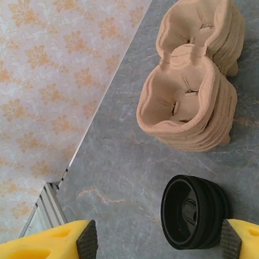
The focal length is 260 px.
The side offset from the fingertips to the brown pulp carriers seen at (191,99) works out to 4 centimetres to the right.
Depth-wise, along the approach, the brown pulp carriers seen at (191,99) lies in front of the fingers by 26 centimetres.
